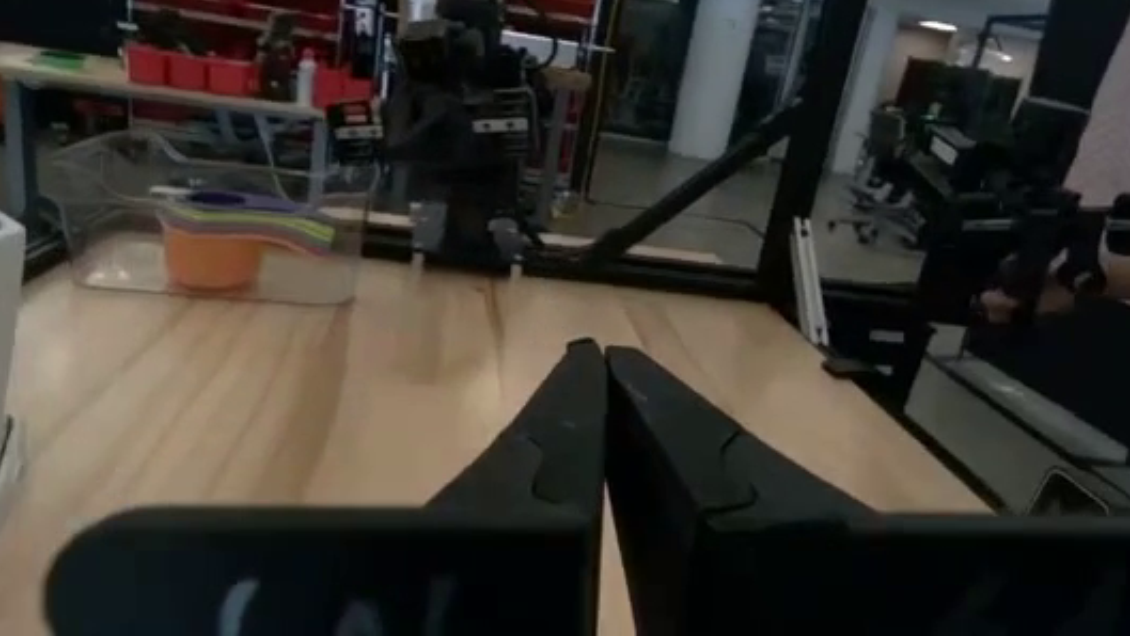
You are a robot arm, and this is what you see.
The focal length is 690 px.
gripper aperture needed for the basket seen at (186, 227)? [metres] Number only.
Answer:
0.117
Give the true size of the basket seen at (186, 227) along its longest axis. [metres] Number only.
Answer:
0.250
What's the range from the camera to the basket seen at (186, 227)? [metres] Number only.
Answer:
0.582
